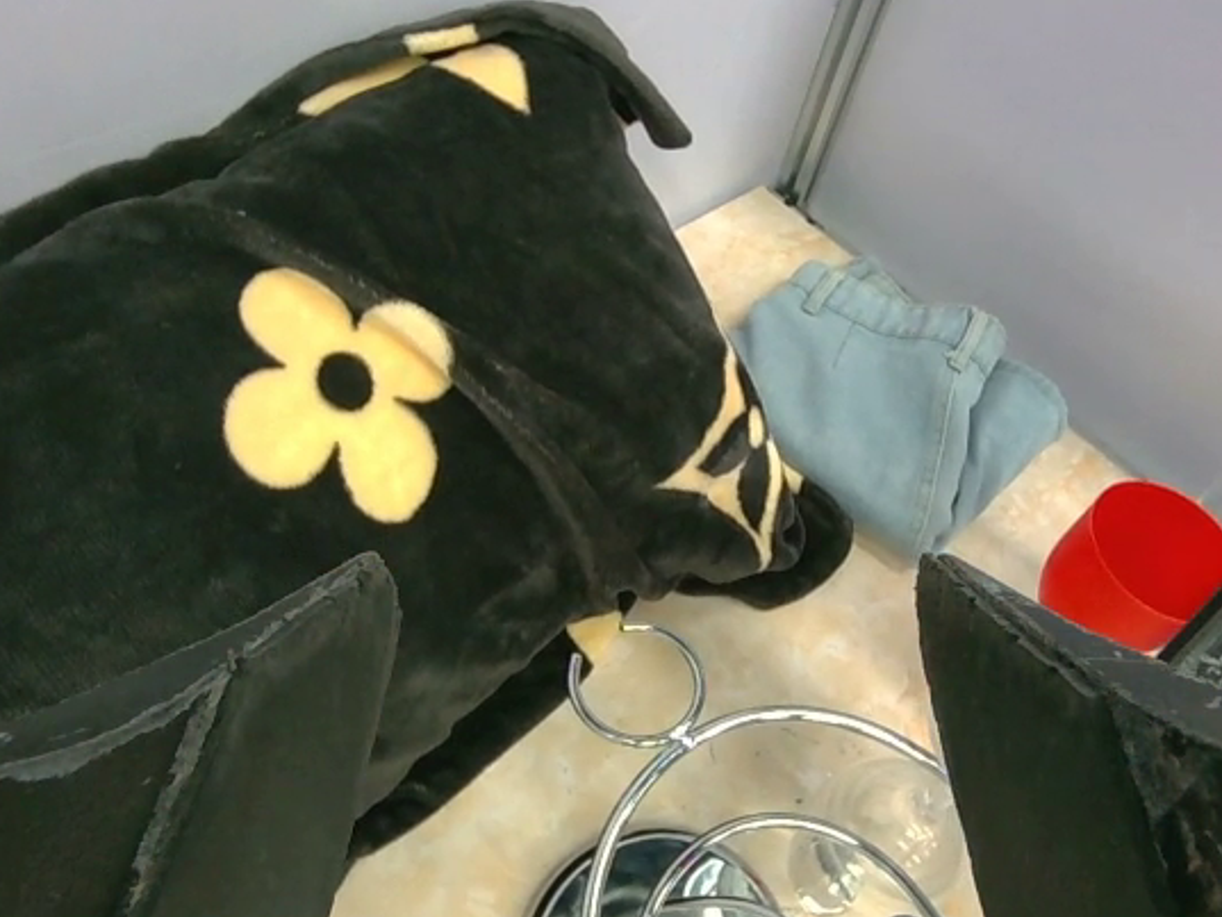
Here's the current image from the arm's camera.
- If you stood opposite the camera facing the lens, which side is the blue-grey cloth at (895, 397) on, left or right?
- Left.
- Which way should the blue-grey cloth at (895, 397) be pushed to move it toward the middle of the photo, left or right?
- Left.
